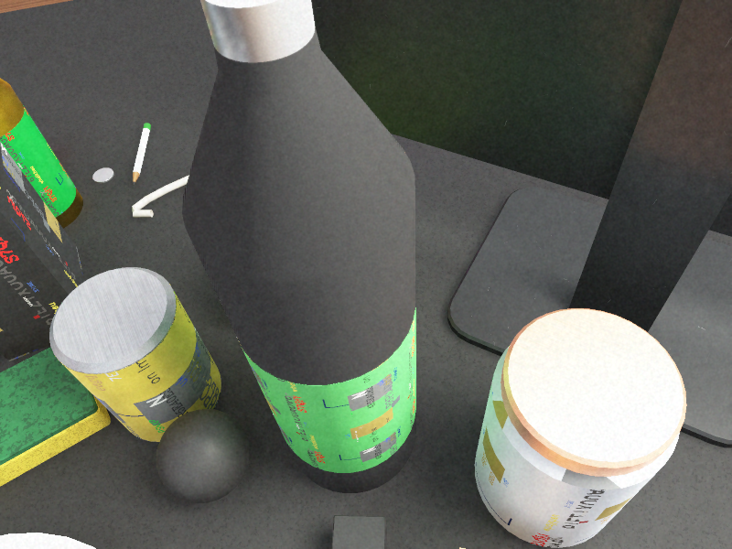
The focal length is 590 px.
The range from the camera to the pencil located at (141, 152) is 0.590 metres.
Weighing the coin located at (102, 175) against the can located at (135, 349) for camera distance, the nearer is the can.
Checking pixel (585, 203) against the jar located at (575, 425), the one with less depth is the jar located at (575, 425).
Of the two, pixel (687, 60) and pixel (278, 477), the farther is pixel (278, 477).
